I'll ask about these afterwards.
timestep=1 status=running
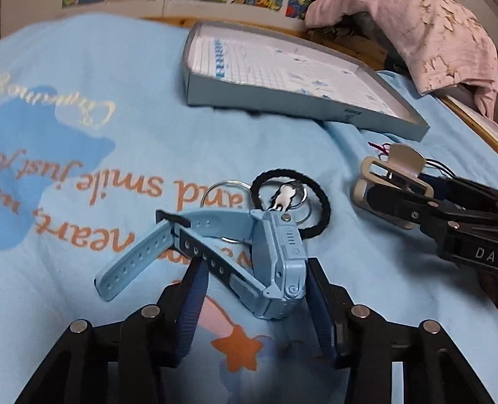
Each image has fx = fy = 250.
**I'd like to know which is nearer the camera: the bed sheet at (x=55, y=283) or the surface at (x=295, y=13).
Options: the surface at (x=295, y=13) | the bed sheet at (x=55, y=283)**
the bed sheet at (x=55, y=283)

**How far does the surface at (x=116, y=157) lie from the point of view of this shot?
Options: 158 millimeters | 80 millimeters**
158 millimeters

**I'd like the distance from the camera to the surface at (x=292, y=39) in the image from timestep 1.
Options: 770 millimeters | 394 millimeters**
394 millimeters

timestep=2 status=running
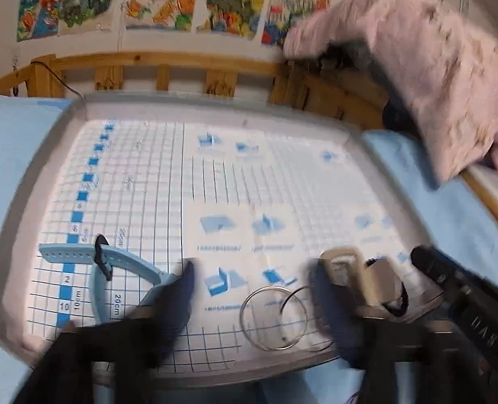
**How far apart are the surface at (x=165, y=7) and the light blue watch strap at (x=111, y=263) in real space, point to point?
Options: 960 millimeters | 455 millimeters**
960 millimeters

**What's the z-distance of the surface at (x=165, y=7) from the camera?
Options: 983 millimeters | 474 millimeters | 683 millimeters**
683 millimeters

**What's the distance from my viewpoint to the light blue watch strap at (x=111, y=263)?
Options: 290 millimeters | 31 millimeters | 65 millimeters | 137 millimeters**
137 millimeters

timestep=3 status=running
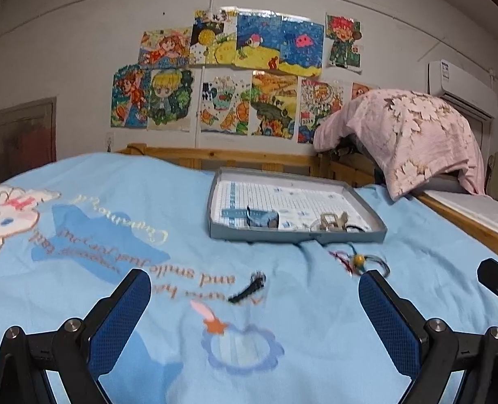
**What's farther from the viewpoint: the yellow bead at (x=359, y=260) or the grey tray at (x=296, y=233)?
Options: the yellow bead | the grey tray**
the grey tray

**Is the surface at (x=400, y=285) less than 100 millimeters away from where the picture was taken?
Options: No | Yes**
No

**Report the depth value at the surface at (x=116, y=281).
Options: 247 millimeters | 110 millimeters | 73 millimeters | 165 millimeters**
247 millimeters

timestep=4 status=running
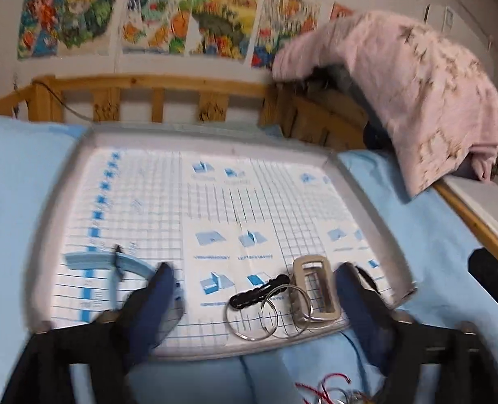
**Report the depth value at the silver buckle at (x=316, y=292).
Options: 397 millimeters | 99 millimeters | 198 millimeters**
198 millimeters

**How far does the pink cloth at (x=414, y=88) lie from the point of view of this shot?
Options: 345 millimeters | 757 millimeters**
345 millimeters

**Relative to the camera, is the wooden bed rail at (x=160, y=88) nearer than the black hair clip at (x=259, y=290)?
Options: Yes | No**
No

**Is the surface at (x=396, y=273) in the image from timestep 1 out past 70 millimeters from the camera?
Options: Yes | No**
Yes

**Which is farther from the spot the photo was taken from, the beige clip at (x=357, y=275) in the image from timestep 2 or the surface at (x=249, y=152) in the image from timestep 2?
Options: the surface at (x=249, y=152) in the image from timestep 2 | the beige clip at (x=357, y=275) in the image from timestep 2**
the surface at (x=249, y=152) in the image from timestep 2

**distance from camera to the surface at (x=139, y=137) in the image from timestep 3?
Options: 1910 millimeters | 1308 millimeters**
1308 millimeters

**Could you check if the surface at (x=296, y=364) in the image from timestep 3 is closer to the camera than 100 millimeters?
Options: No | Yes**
No

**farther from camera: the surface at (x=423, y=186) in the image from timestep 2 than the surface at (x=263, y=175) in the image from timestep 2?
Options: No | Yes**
Yes

